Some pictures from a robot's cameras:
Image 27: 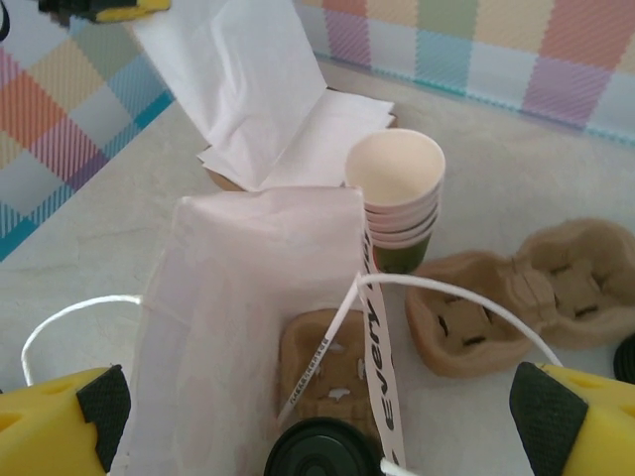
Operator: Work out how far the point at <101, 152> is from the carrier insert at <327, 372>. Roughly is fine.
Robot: ~608 mm
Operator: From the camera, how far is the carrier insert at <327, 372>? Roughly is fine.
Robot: ~424 mm
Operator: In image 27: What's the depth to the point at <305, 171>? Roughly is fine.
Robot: ~502 mm
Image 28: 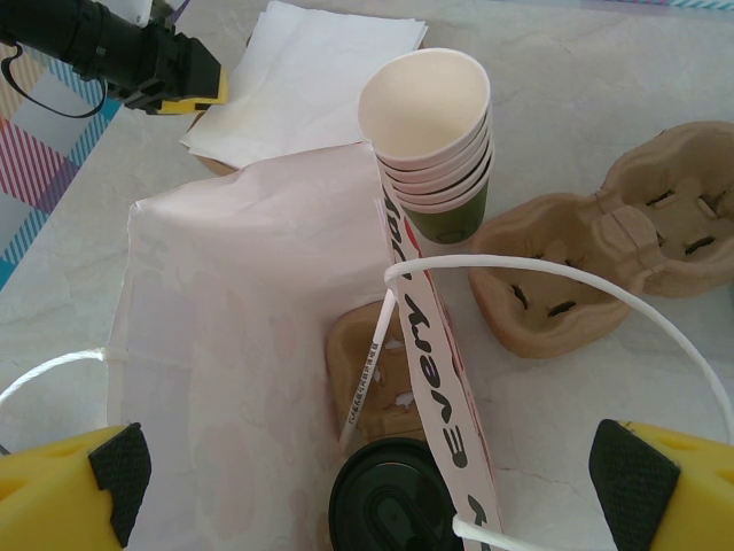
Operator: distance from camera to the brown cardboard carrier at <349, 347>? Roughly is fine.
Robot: ~387 mm
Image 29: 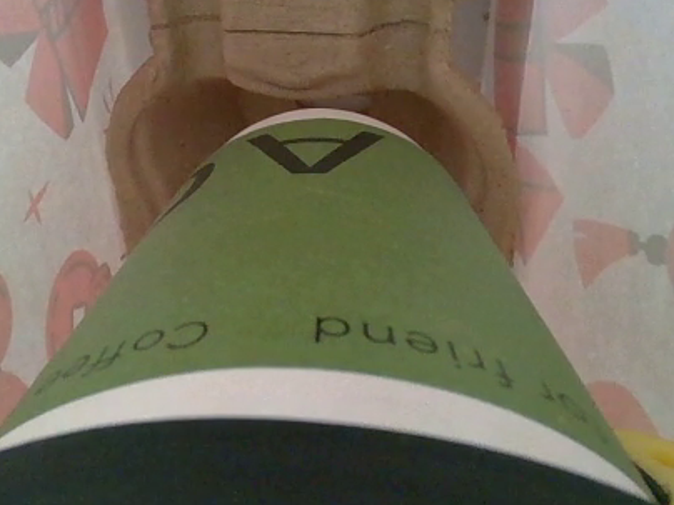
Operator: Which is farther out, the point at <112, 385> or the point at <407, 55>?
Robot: The point at <407, 55>
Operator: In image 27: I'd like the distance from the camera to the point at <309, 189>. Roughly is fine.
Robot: ~231 mm
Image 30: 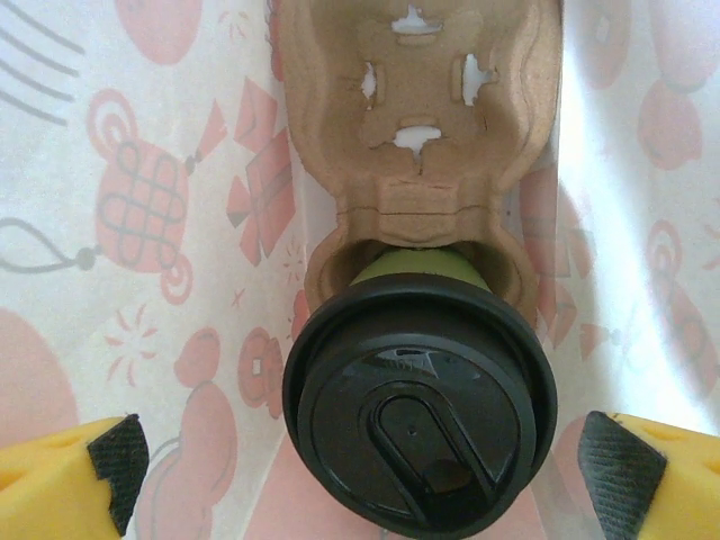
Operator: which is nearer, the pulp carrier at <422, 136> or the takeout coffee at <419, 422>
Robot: The takeout coffee
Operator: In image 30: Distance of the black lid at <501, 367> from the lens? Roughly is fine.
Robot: ~120 mm
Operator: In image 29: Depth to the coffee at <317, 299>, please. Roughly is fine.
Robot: ~70 mm
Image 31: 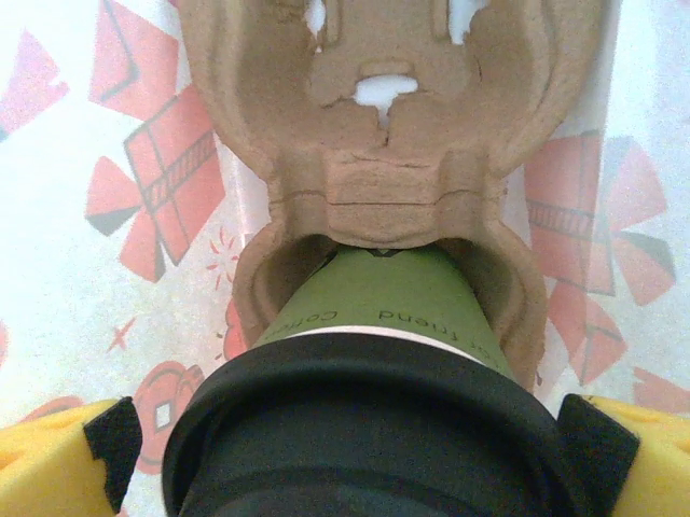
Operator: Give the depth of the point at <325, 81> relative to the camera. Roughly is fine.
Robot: ~149 mm
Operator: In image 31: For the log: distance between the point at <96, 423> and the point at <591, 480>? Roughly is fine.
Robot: ~95 mm
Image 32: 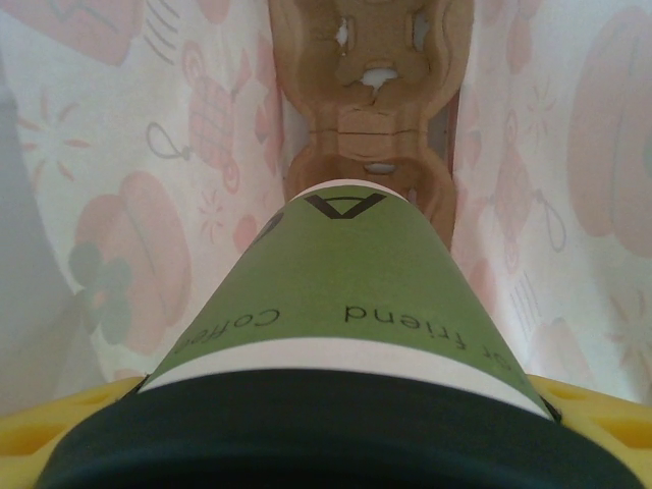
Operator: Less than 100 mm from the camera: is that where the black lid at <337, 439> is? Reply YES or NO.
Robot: YES
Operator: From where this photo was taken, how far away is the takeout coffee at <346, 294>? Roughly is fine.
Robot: ~73 mm
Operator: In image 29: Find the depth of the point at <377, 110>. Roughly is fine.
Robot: ~168 mm
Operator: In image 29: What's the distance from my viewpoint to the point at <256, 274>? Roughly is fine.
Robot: ~75 mm
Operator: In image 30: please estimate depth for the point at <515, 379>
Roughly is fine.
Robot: ~121 mm
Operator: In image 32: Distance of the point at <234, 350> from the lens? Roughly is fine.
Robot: ~63 mm
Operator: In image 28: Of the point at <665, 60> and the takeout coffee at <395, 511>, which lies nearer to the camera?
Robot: The takeout coffee at <395, 511>
